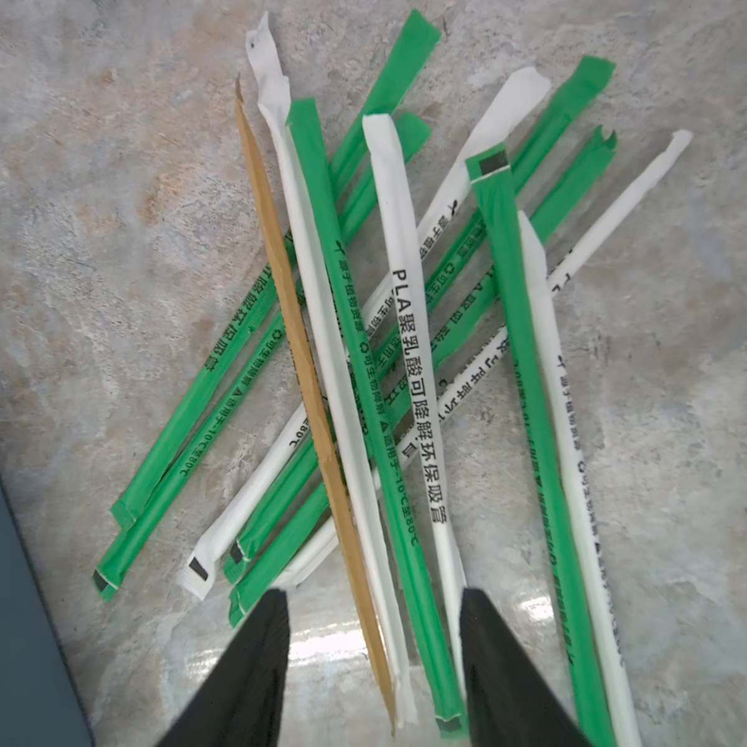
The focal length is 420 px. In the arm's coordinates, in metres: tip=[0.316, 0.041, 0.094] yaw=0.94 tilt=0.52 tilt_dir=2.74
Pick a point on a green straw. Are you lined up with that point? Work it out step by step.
Green straw: at (489, 169)
Going straight down, the gripper lands at: (409, 523)
Gap right in the picture ≈ 0.030 m
Gap up in the picture ≈ 0.122 m
Picture right, in the arm's axes = (cos(yaw), sin(yaw)) = (cos(0.94), sin(0.94)) = (0.590, 0.808)
Picture up, in the arm's axes = (-sin(yaw), cos(yaw)) = (-0.808, 0.590)
Move = gap right × picture right + gap up × picture up = 0.030 × (0.590, 0.808) + 0.122 × (-0.808, 0.590) = (-0.081, 0.096) m
Target = tip + move = (0.316, 0.041) + (-0.081, 0.096) = (0.235, 0.137) m
Distance to move = √((-0.081)² + 0.096²) = 0.126 m
Lined up (within 0.02 m)? 0.126 ≥ 0.02, so no
